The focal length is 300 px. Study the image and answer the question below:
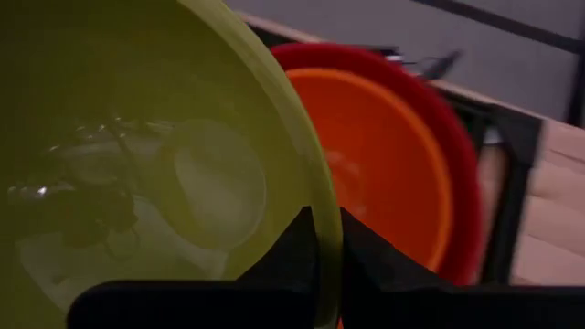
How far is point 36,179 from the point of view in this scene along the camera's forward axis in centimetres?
13.5

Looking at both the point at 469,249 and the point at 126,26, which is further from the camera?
the point at 469,249

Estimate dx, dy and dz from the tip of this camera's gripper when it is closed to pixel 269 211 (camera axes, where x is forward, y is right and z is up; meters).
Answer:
(0.019, -0.021, -0.001)

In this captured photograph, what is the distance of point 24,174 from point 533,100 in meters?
1.598

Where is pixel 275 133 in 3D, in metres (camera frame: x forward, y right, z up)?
(0.114, -0.007, 0.012)

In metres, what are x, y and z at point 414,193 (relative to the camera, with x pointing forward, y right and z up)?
(0.248, 0.100, -0.023)

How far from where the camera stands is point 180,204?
0.462 feet

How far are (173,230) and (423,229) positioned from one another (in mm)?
187

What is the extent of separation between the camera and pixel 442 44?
51.75 inches

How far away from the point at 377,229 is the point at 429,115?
10.7cm

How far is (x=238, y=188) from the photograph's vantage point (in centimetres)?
13.3

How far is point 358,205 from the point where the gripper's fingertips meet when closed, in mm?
165

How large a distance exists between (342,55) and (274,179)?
181mm

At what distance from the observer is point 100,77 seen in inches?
4.99

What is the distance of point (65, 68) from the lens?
124 mm

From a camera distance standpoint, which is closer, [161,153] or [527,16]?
[161,153]

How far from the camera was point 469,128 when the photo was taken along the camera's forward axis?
0.353m

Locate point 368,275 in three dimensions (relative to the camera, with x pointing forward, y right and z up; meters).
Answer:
(0.060, 0.015, -0.022)

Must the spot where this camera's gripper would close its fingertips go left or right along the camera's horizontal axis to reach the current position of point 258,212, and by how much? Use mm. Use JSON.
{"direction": "left", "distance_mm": 26}

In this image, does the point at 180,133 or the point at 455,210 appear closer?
the point at 180,133

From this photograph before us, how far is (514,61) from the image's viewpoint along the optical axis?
1288mm

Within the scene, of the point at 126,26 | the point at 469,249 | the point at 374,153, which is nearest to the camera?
the point at 126,26

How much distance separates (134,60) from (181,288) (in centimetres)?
11.6

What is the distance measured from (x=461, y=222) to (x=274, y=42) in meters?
0.290

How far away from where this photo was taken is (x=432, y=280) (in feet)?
0.188

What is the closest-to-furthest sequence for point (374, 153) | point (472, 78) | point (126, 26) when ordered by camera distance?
point (126, 26), point (374, 153), point (472, 78)

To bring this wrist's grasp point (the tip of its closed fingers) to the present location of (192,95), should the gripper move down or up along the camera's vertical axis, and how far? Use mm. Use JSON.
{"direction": "up", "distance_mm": 48}
